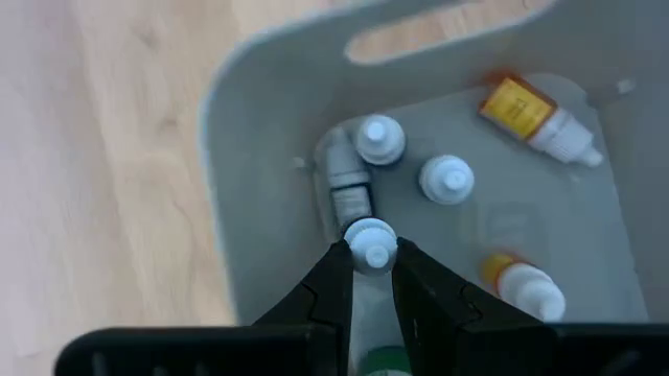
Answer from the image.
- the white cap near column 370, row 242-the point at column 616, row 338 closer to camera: The point at column 616, row 338
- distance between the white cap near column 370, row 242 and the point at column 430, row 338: 3 centimeters
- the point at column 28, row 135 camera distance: 19 centimeters
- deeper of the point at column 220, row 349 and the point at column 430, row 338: The point at column 430, row 338
